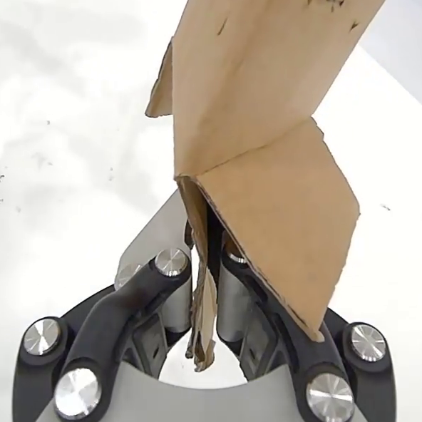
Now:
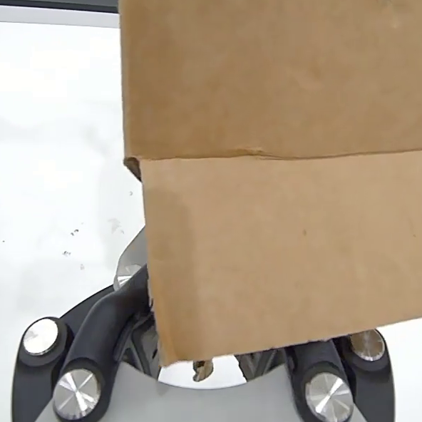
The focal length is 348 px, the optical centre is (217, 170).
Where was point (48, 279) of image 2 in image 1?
out of view
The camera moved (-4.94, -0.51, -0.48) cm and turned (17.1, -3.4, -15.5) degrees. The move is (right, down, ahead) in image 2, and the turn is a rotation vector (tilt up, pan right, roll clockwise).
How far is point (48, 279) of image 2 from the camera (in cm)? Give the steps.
Same point in image 1: out of view, so can't triangulate
Estimated depth ≈ 27.5 cm
